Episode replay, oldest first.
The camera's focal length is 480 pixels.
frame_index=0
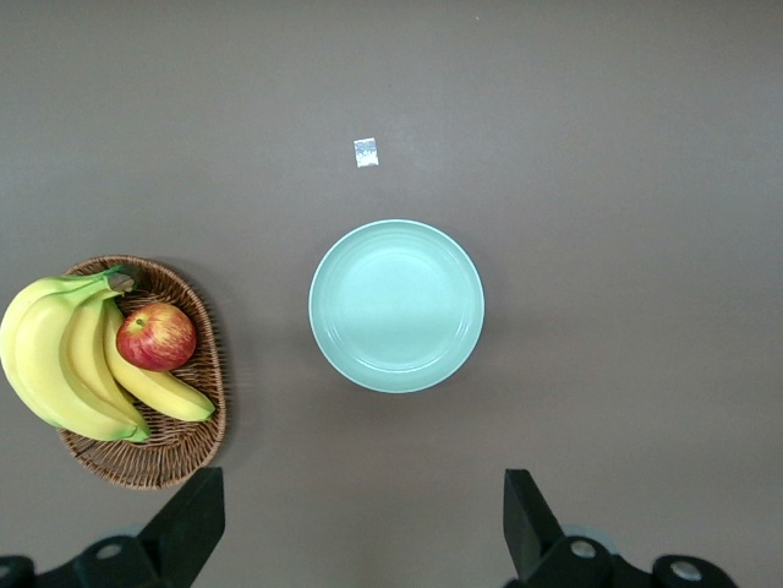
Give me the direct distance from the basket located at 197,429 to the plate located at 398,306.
282 mm
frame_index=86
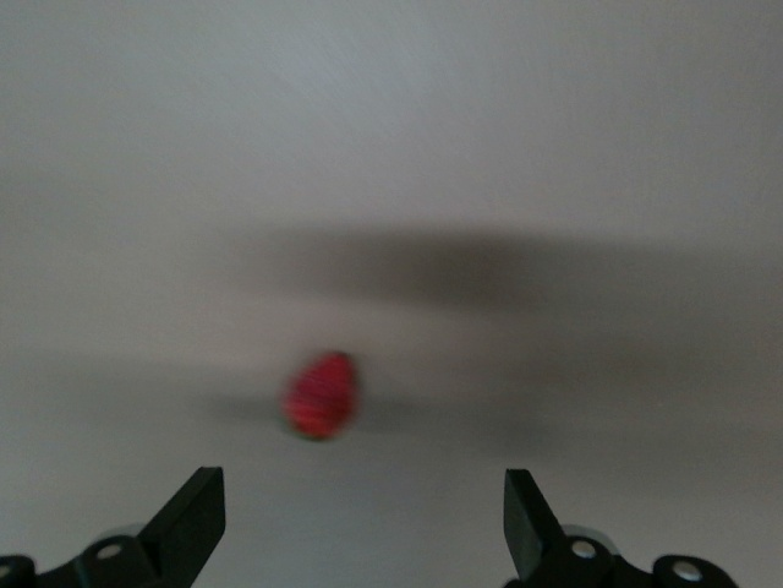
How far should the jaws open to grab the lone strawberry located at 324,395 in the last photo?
38 mm
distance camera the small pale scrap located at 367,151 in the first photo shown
532 mm
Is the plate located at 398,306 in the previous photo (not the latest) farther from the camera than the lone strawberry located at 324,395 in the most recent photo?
Yes
